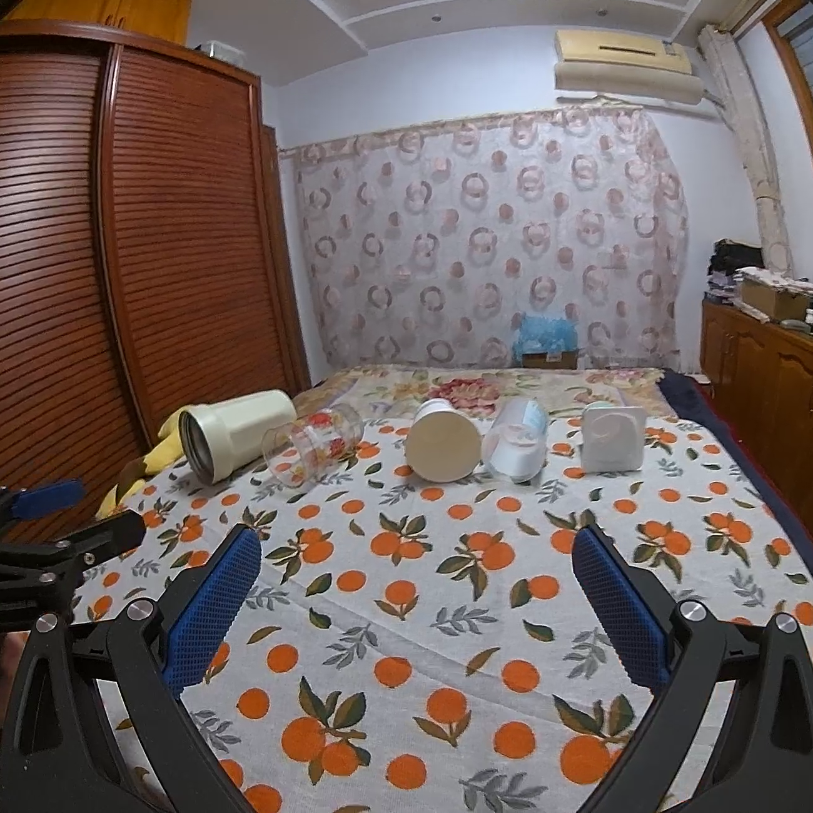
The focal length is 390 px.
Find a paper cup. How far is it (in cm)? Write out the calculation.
Position in the image: (441, 439)
Edge pixels: (413, 422), (473, 471)
Size in the image = sqrt((473 - 413)^2 + (471 - 422)^2) = 77 px
True size: about 7.3 cm
Distance = focal length * true size / size in the image = 390 * 7.3 / 77 = 37.0 cm
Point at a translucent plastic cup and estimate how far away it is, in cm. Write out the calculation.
Position in the image: (518, 441)
Edge pixels: (492, 428), (546, 450)
Size in the image = sqrt((546 - 492)^2 + (450 - 428)^2) = 58 px
True size: about 5.4 cm
Distance = focal length * true size / size in the image = 390 * 5.4 / 58 = 36.3 cm
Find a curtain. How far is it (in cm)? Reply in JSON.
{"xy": [493, 251], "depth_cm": 198.7}
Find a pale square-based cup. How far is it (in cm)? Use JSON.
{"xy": [613, 439], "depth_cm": 32.6}
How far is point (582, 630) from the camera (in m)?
0.186
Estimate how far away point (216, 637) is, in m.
0.076
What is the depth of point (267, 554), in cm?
28.6
